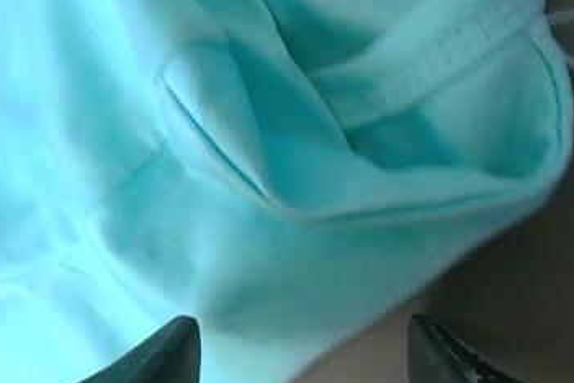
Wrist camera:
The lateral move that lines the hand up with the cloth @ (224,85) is 0.6 inches to the left.
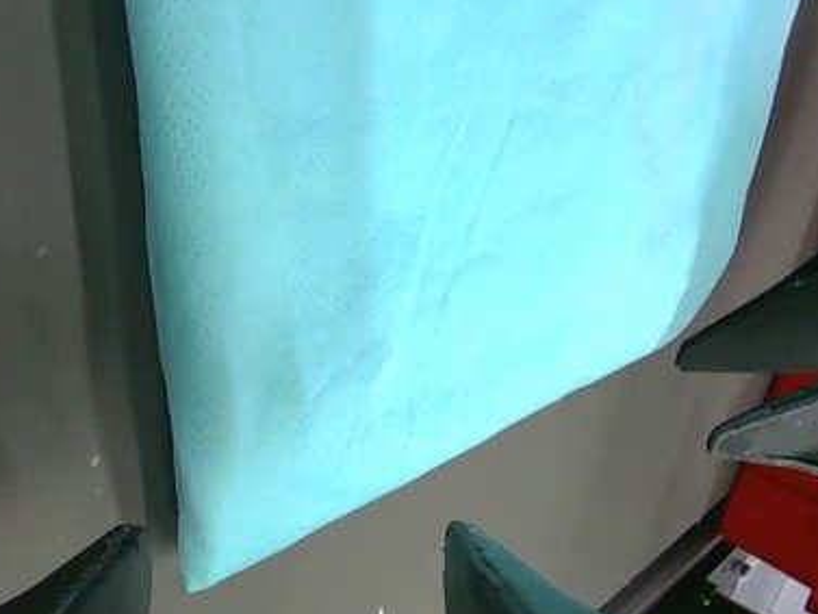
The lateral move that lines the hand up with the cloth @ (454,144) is 1.3 inches to the right.
